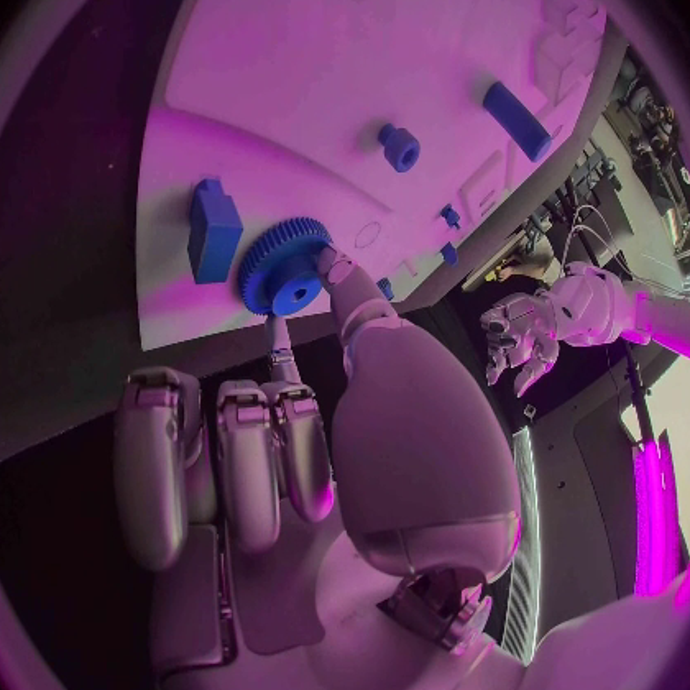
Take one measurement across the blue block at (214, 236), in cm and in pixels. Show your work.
Physical size ≈ 3.2 cm
Edge pixels: (213, 284), (217, 179)
Apparent size = √((217 - 213)² + (284 - 179)²) = 105 px
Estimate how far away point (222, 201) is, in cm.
6.0
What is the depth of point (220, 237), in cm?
5.9
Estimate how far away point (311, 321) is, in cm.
24.1
